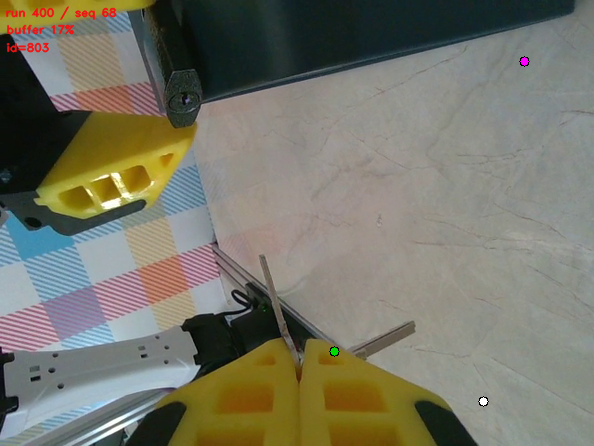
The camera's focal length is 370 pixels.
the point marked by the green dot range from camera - 82 millimeters.
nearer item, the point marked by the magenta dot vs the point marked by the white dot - The point marked by the magenta dot.
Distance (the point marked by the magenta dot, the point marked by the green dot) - 147 millimeters.
